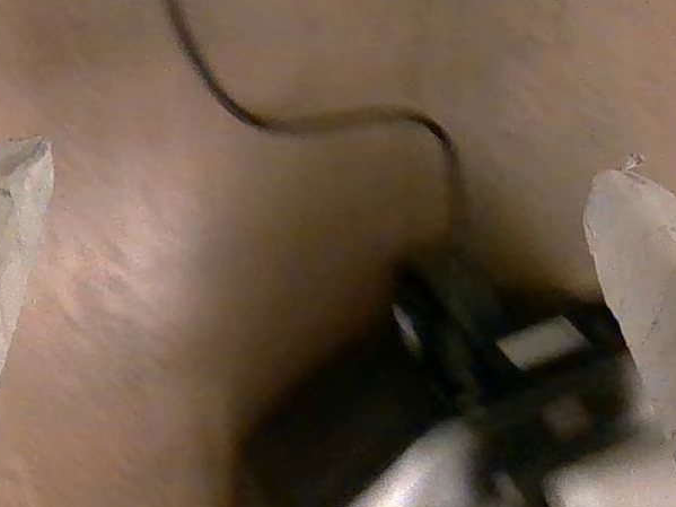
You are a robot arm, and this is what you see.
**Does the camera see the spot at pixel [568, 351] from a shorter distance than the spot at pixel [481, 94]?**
yes

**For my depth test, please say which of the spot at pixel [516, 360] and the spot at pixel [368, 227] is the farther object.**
the spot at pixel [368, 227]

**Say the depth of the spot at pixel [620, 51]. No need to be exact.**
80 cm

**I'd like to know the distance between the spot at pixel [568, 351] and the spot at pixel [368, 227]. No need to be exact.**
24 cm

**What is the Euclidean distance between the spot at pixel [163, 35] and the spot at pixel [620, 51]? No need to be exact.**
49 cm

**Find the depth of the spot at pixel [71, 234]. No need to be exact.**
63 cm

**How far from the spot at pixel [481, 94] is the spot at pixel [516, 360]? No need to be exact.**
28 cm

